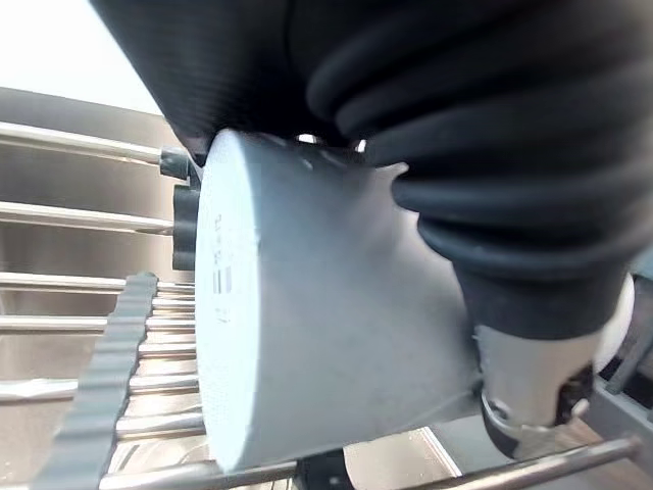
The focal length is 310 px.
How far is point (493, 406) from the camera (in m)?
0.079
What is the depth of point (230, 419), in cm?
7.0
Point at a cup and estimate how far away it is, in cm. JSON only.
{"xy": [307, 327], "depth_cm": 6.4}
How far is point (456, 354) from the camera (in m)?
0.080
